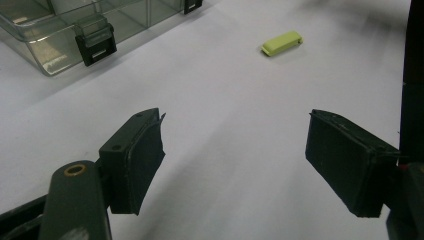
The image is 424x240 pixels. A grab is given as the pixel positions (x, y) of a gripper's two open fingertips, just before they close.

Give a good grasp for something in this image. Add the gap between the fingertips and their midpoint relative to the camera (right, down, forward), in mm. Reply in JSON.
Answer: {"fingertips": [[269, 36], [293, 56]], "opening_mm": 36, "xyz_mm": [75, -80, 235]}

